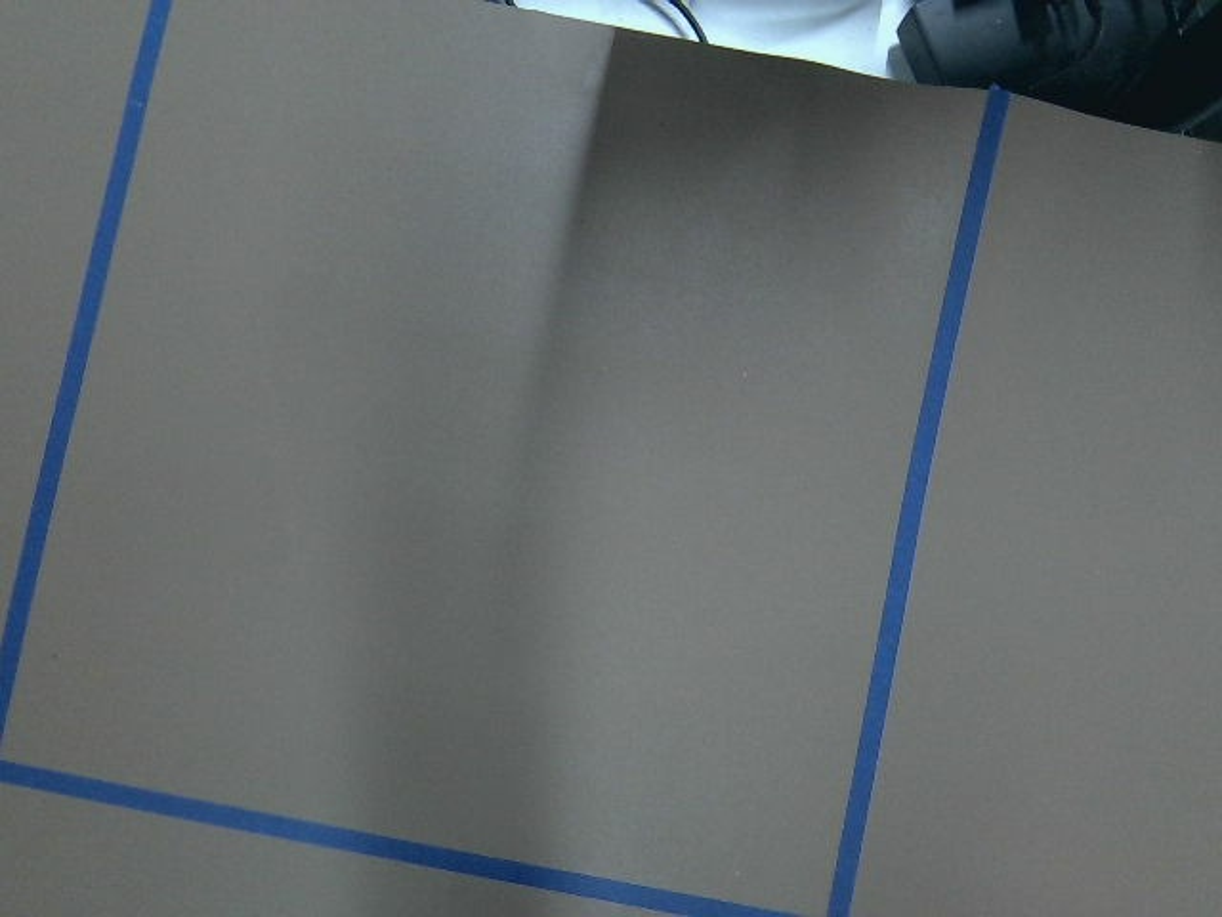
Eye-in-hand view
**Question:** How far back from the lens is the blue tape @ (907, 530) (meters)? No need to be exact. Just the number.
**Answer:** 0.41

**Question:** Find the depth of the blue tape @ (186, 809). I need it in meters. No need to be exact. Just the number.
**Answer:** 0.41

